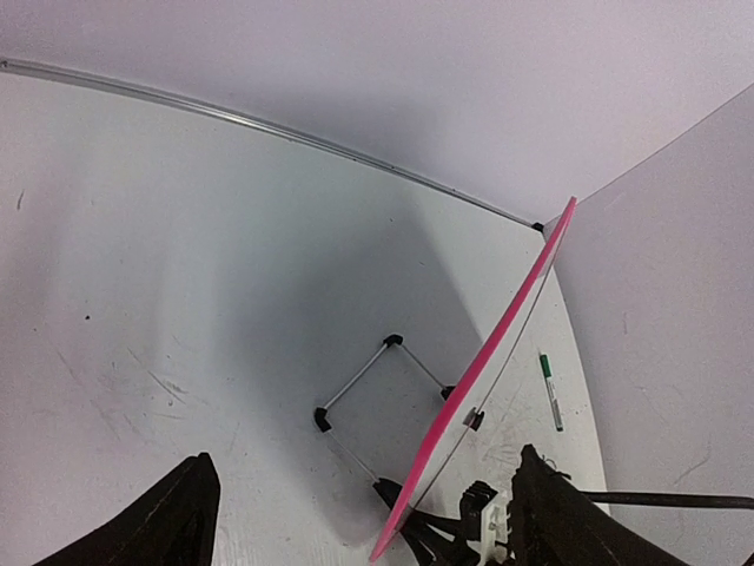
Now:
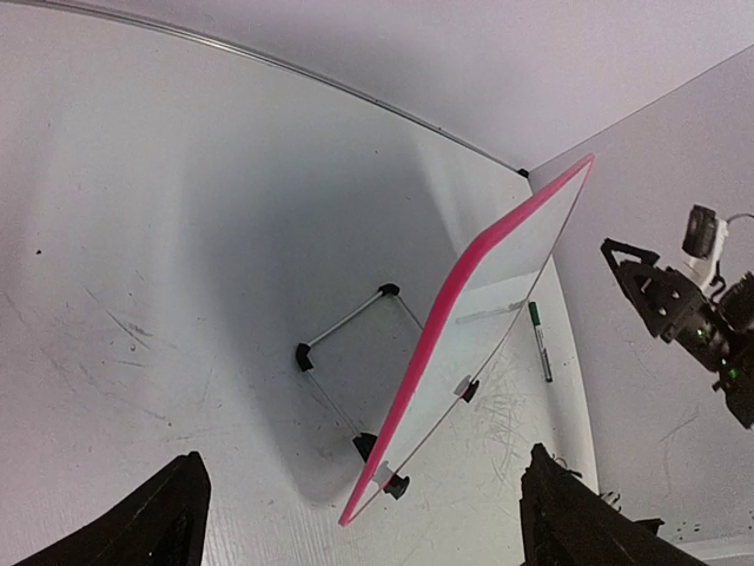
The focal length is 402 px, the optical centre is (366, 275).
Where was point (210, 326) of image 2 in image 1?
[238, 385]
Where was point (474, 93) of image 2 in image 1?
[484, 156]
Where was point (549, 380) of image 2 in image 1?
[560, 429]
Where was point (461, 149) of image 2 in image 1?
[474, 209]
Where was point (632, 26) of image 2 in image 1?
[632, 80]
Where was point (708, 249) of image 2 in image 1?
moved
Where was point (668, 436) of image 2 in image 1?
[680, 479]
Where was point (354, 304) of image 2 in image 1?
[367, 365]
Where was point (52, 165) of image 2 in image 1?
[96, 240]
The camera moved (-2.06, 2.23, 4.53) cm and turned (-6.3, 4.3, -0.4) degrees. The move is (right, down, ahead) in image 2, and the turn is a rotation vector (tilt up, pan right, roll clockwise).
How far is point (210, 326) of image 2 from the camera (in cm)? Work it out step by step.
Match in image 1: (238, 385)
Lens distortion: too large to triangulate
Depth ≈ 31.9 cm
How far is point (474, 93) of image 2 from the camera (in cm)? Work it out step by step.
Match in image 1: (484, 156)
Lens distortion: too large to triangulate
Depth ≈ 63.0 cm
